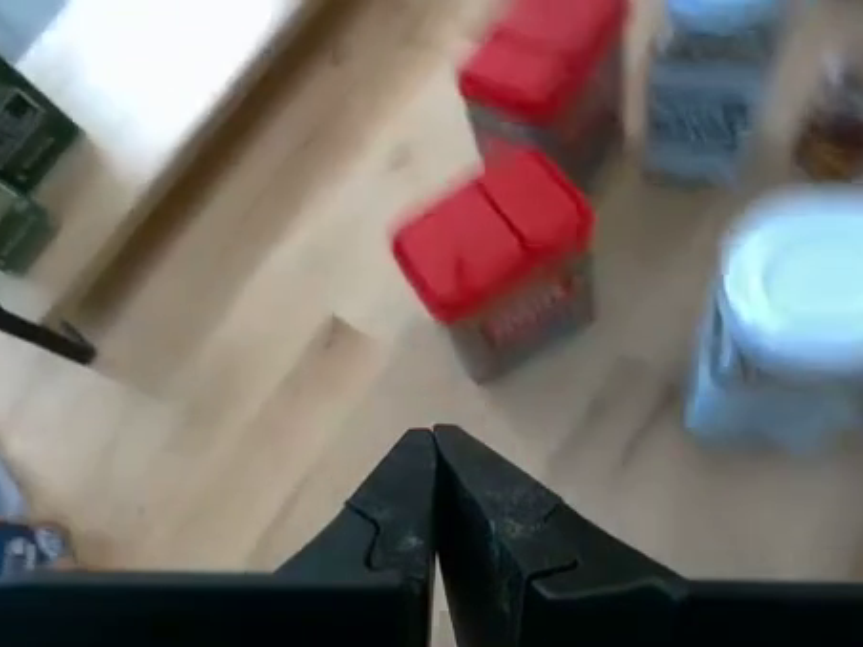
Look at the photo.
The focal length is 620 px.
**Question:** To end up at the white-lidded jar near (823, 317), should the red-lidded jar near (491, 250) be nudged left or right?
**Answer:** right

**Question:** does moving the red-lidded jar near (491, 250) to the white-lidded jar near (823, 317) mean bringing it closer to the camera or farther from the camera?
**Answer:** closer

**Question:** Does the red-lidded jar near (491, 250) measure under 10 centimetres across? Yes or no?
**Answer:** Yes.

